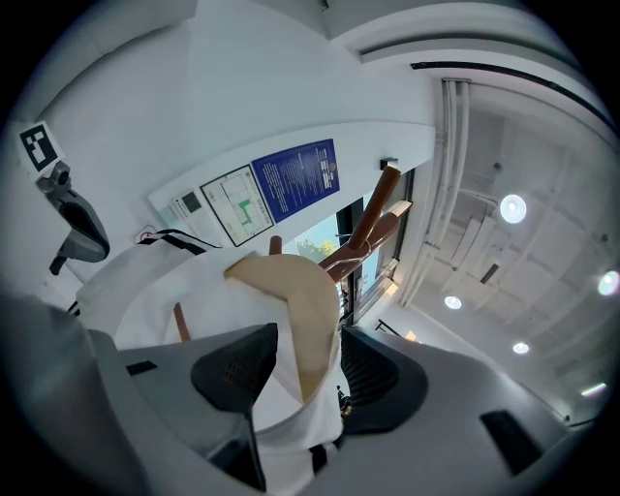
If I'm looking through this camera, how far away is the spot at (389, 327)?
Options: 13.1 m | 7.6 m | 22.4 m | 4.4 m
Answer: 4.4 m
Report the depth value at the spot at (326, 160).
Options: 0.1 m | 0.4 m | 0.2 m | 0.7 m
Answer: 0.7 m
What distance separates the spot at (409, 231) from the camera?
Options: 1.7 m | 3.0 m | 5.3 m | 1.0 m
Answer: 3.0 m
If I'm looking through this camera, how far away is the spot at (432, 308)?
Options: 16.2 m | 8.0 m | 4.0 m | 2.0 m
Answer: 4.0 m
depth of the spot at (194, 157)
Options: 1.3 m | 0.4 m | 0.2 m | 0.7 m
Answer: 0.4 m
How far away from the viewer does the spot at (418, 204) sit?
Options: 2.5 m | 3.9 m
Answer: 2.5 m
